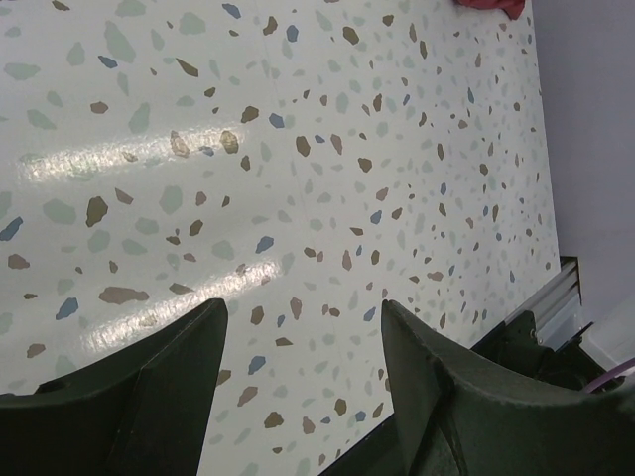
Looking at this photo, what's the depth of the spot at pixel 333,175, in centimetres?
Roughly 37.5 centimetres from the viewpoint.
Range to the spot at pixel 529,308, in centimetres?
62.0 centimetres or so.
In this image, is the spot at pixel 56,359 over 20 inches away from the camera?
no
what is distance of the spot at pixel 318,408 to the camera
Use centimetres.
Roughly 37.2 centimetres from the viewpoint.
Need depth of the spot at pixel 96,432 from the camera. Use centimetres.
6.2 centimetres or so.
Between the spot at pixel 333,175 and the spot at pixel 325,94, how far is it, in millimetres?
roughly 76 millimetres
